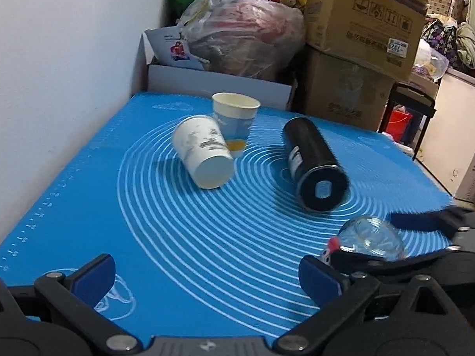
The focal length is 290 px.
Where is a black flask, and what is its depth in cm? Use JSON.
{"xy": [315, 164], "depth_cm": 31.6}
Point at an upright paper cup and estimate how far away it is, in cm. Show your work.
Pixel: (235, 118)
Opposite edges: (213, 114), (250, 129)
Size in the image = √((250 - 213)² + (129 - 114)²) = 40 px
Real size ≈ 5.6 cm
Distance = focal length × real size / size in the image = 290 × 5.6 / 40 = 40.6 cm
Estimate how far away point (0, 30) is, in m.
0.18
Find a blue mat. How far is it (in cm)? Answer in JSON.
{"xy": [207, 245], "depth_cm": 26.8}
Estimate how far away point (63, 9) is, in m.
0.27
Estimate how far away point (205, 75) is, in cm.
65.9
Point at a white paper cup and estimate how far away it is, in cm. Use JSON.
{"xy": [203, 151], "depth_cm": 32.6}
